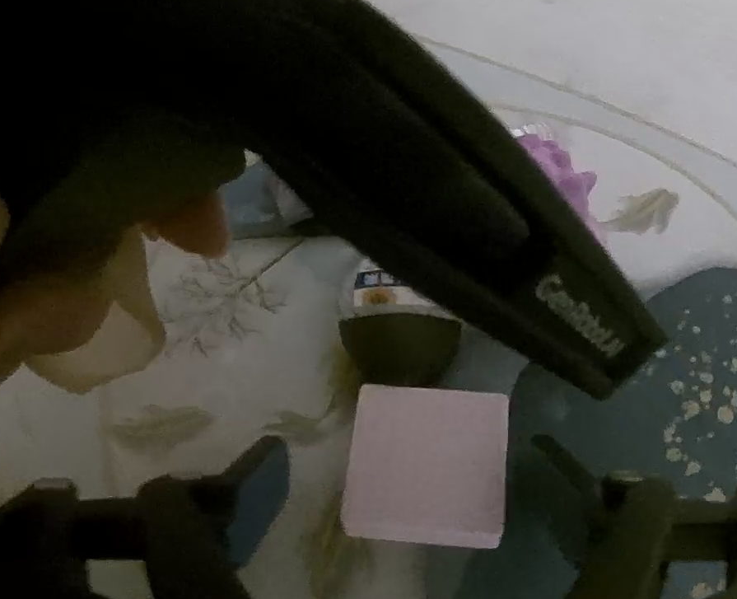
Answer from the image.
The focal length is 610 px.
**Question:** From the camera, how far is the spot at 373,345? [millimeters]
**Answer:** 180 mm.

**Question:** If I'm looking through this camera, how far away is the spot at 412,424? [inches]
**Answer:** 6.4 in.

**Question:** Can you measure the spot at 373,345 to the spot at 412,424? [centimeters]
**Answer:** 2.8 cm.

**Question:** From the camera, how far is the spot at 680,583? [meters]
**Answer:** 0.134 m.

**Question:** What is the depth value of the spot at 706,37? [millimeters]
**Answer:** 305 mm.

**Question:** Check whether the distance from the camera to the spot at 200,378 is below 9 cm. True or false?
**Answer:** False.

